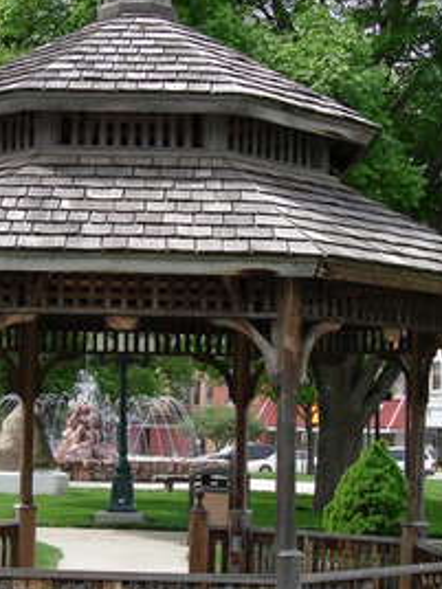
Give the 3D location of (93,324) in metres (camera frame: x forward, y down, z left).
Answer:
(14.82, 0.33, 1.44)

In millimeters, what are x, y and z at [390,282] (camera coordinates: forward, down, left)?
(10780, -95, -1357)

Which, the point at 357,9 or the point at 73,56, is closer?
the point at 73,56

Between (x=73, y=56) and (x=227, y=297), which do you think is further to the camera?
(x=73, y=56)

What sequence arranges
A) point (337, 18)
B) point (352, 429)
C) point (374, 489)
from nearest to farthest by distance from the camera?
1. point (374, 489)
2. point (337, 18)
3. point (352, 429)

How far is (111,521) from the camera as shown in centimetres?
2666

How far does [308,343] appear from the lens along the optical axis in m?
10.5

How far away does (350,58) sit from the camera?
21.1 metres

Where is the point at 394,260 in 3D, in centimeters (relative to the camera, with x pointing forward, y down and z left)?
(1083, -27, -140)

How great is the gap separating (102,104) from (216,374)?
6406mm

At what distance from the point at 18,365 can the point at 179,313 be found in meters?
5.02

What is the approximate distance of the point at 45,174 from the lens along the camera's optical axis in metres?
11.2

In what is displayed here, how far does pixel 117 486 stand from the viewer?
2746cm

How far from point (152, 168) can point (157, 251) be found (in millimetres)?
1745

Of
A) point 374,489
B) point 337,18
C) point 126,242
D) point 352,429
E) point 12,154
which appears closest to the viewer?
point 126,242

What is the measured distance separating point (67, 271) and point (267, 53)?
39.9ft

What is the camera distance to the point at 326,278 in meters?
10.2

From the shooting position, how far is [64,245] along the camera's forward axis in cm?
989

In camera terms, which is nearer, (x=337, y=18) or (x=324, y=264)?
(x=324, y=264)

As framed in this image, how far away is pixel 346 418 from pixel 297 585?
17944 millimetres

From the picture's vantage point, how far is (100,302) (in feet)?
34.3

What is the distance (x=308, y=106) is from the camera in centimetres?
1243

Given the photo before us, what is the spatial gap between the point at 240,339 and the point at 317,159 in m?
2.14
